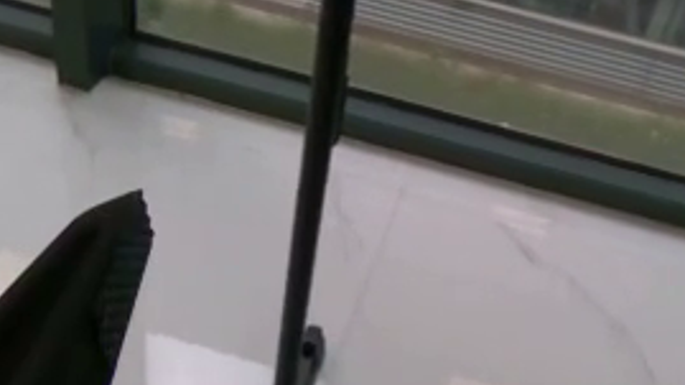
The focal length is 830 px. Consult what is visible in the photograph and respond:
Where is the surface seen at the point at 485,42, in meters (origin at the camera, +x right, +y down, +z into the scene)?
(0.246, -0.257, 1.430)

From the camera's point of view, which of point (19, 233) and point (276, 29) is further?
point (276, 29)

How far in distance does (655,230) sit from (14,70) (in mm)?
1175

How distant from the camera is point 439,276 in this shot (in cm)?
124.9

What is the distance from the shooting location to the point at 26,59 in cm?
155.8

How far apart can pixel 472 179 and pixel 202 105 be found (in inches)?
19.83

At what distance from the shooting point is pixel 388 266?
49.47 inches

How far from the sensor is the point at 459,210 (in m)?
1.384

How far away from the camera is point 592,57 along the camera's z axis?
1395mm

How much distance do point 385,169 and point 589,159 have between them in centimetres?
36.5

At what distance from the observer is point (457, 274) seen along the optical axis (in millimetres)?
1259

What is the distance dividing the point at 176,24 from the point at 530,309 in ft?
2.750

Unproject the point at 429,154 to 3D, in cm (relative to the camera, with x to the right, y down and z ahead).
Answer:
(15.5, -6.6, 147.9)

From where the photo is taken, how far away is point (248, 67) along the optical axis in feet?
5.076

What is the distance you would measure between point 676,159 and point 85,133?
102.4 cm

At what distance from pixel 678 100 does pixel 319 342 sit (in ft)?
2.525

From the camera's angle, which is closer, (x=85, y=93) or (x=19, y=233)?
(x=19, y=233)

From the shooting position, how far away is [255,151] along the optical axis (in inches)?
56.76

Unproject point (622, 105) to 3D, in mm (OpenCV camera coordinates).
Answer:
(489, -150, 1425)

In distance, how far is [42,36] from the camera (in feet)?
5.078
